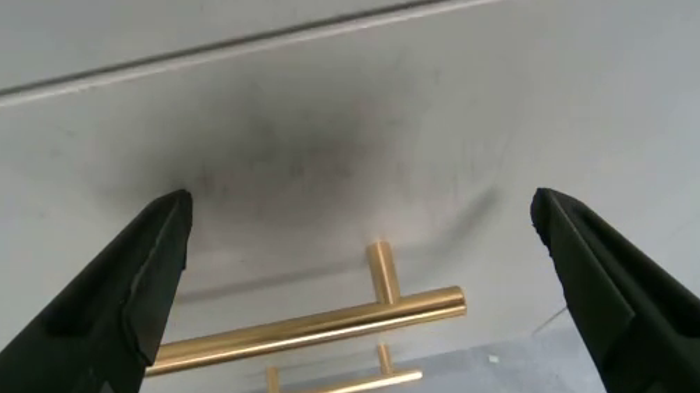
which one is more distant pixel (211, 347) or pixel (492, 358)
pixel (492, 358)
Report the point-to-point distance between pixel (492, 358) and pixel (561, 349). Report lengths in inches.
3.6
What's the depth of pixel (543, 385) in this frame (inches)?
23.3
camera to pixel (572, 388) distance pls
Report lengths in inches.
23.2
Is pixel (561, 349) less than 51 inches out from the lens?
Yes
